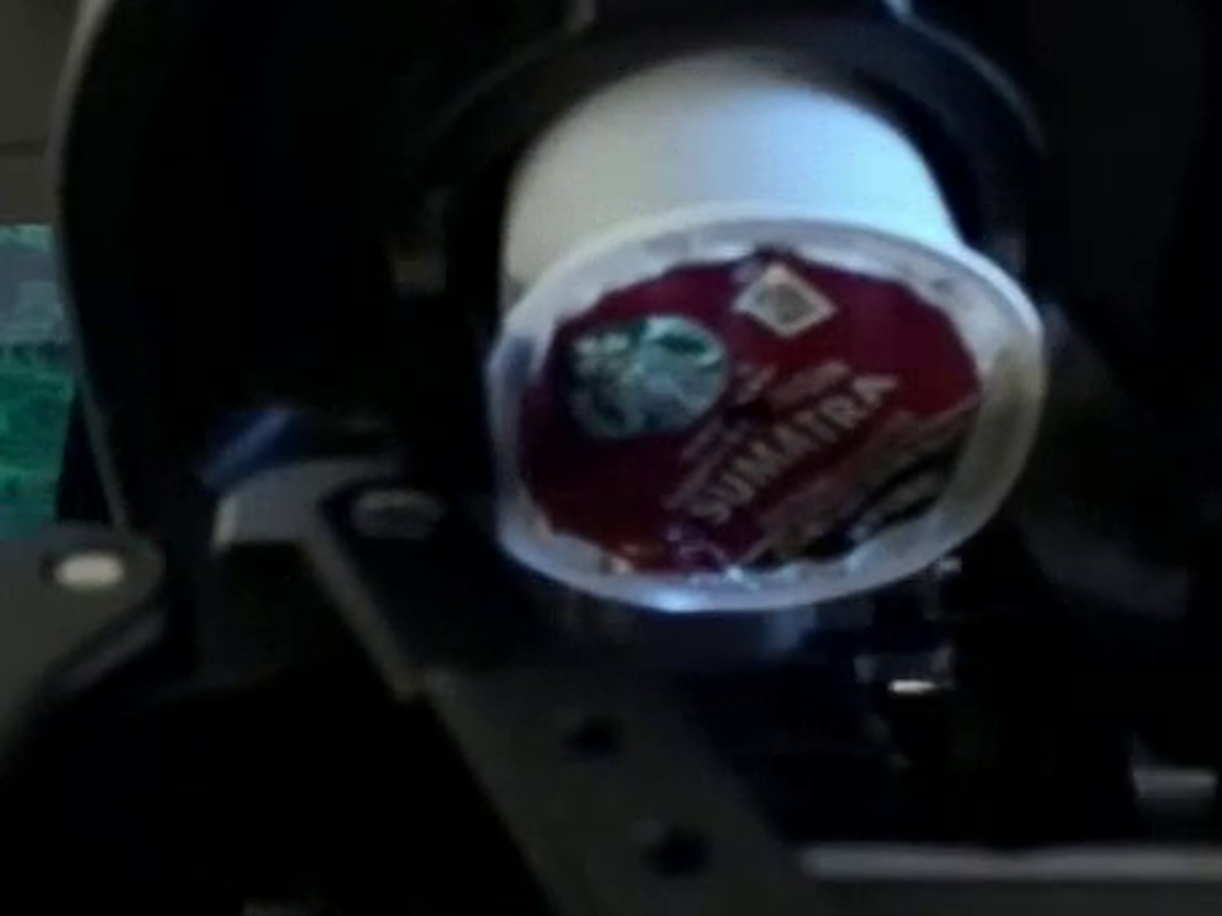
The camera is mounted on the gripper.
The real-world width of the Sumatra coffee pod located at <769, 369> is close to 4.0cm.
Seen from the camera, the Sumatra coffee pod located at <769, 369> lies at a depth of 14.8cm.
